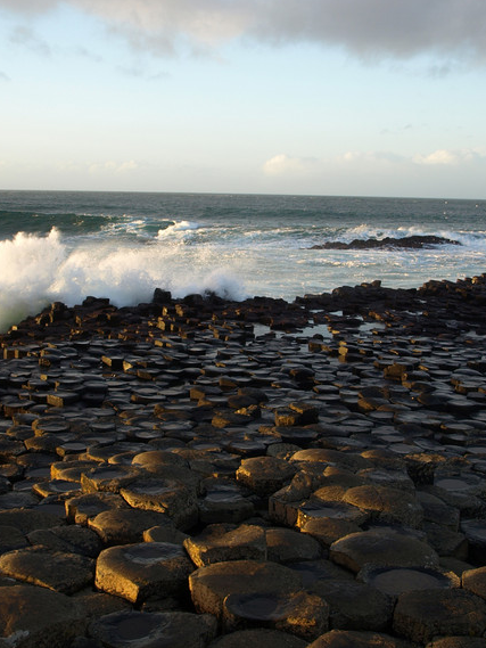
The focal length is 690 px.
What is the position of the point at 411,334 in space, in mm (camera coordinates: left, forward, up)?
(-2967, 12288, -172)

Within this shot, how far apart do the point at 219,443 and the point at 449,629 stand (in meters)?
3.05

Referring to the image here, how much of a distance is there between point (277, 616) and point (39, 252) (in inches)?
541

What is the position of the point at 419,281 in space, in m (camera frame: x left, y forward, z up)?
(-5.42, 21.38, 1.31)

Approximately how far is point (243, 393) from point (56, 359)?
10.9ft

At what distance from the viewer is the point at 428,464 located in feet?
17.8

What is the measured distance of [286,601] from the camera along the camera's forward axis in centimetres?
322

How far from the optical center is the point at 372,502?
4368 mm

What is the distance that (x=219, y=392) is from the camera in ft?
25.6

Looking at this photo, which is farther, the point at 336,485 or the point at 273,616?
the point at 336,485

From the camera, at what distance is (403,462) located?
5369 millimetres

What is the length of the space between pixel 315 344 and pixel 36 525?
7.02 metres

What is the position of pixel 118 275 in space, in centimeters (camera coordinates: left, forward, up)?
(288, 1572, 114)

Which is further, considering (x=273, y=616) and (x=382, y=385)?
(x=382, y=385)

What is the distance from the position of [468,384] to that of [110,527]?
19.0ft

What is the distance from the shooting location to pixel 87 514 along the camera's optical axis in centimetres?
416

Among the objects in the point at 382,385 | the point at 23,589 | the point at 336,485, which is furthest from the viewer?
the point at 382,385

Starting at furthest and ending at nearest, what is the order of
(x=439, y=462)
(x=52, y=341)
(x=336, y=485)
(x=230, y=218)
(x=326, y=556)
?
(x=230, y=218) → (x=52, y=341) → (x=439, y=462) → (x=336, y=485) → (x=326, y=556)

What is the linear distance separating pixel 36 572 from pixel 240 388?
15.8 ft

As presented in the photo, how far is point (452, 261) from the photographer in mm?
28082

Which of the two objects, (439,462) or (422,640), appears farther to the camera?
(439,462)

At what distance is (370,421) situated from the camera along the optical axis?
270 inches

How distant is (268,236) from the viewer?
39.5 meters
